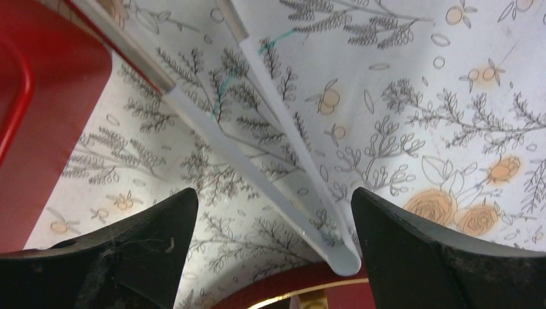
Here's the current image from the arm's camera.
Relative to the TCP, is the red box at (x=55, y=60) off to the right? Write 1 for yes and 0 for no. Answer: 0
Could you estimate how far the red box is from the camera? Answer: About 3.7 inches.
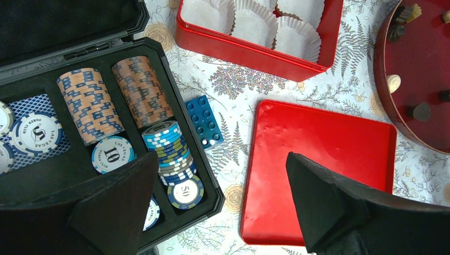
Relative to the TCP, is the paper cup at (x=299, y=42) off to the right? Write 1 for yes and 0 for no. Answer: 1
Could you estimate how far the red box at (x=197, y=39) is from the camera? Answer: About 10.5 inches.
